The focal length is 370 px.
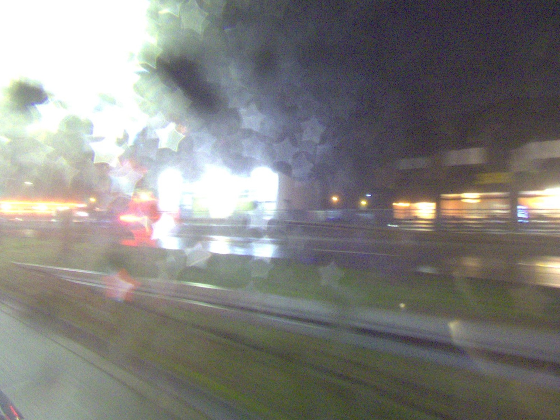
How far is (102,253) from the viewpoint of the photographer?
12.1 m

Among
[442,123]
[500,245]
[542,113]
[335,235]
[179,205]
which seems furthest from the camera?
[179,205]

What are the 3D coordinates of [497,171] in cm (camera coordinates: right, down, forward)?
(1372, -239, 2325)

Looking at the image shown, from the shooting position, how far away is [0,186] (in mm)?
14588

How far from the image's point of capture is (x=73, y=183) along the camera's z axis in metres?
12.3

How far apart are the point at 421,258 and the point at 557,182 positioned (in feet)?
54.6

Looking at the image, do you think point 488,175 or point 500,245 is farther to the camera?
point 488,175

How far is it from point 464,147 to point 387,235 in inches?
509

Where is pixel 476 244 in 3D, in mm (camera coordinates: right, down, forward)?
(6871, 1156, 12920)

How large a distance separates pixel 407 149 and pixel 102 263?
22204 mm

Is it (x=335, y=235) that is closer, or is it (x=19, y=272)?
(x=19, y=272)

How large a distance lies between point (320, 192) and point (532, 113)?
26450mm

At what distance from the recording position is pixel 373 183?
2749 centimetres

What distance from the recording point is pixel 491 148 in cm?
2346

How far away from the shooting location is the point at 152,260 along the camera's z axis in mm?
10108

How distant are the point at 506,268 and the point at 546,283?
6.83ft

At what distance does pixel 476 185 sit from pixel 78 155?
22.7 metres

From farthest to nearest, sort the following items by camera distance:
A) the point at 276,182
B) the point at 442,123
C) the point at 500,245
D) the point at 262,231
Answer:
the point at 276,182, the point at 442,123, the point at 262,231, the point at 500,245

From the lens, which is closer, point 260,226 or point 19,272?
point 19,272

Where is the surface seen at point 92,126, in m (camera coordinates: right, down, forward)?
(-5.89, -2.55, 11.57)

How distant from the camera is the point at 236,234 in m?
19.8

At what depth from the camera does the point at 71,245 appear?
14.7 metres

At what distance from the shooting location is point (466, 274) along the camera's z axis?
307 inches
